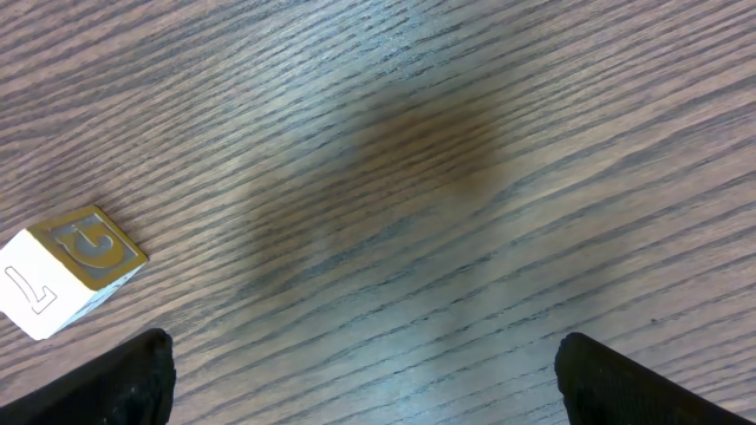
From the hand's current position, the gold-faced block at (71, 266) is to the left.
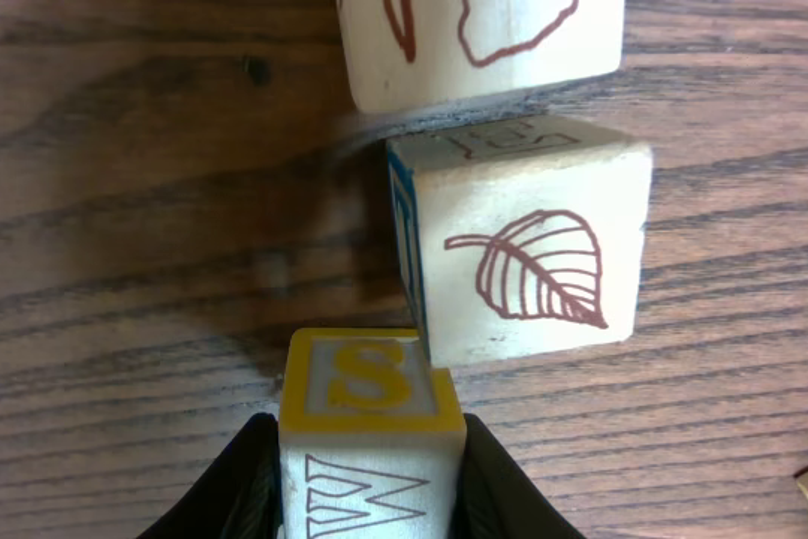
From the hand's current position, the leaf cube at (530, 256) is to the right.
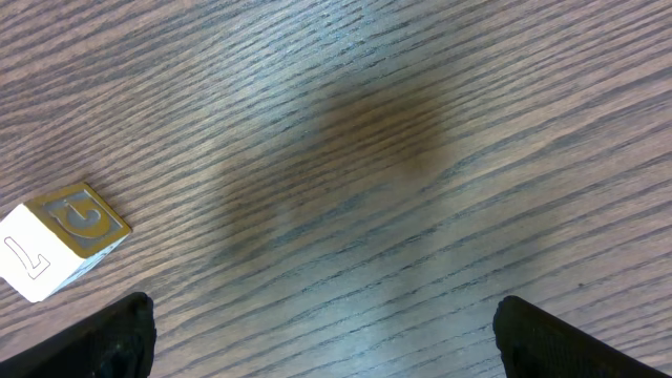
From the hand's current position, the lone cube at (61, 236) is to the left.
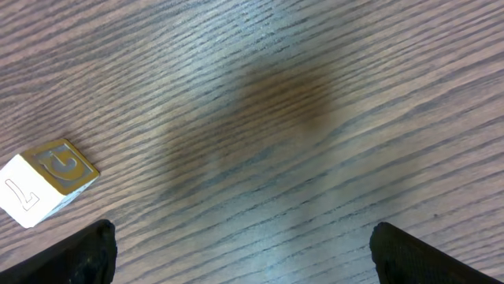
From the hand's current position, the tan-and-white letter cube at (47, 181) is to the left.
